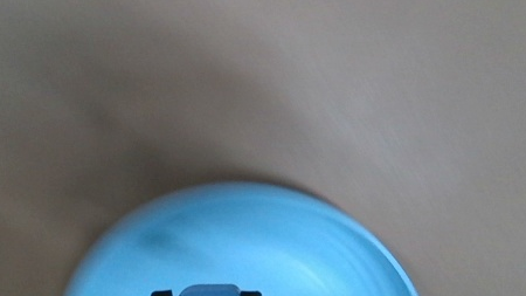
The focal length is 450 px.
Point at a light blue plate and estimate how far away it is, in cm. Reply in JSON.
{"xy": [339, 294], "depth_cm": 25.3}
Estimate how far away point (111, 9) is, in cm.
23.8
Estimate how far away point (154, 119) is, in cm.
24.5
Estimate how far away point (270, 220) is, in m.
0.246
